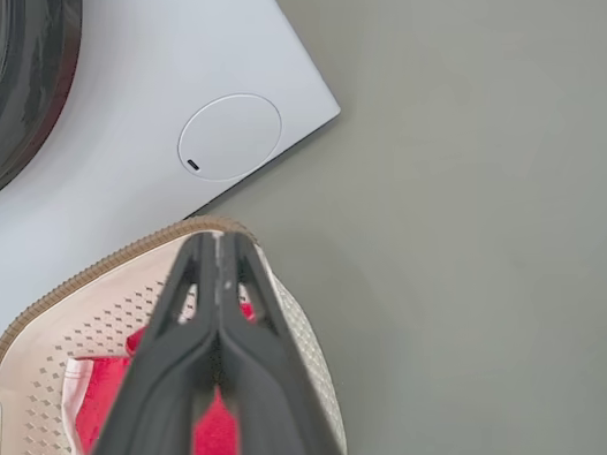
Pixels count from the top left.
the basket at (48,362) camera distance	49.1 centimeters
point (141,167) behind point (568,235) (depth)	8.9 centimeters
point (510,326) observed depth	42.1 centimeters
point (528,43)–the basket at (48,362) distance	50.9 centimeters
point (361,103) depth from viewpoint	58.5 centimeters
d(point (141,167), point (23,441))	26.0 centimeters
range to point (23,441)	45.7 centimeters
